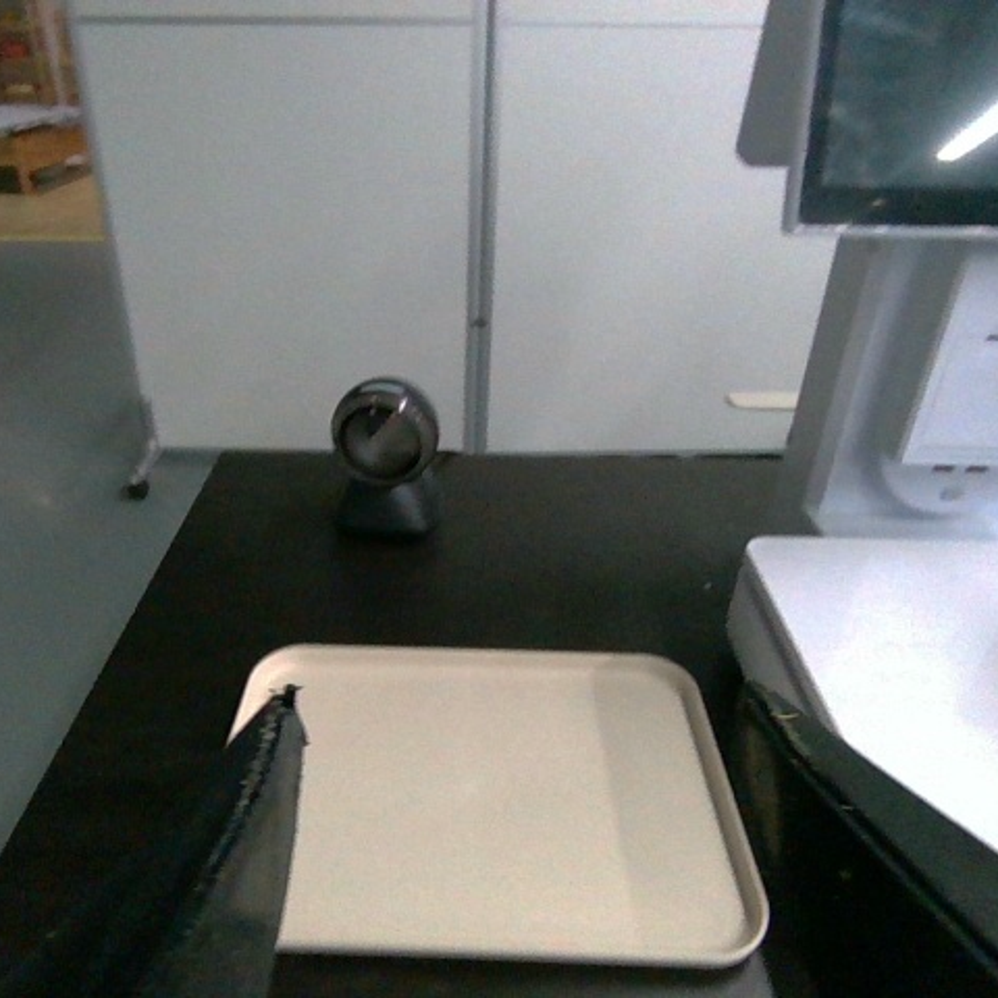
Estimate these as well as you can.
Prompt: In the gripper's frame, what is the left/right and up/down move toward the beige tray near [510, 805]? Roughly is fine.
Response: 3cm right and 32cm down

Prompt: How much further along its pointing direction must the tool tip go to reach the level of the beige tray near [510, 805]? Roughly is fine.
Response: 26cm

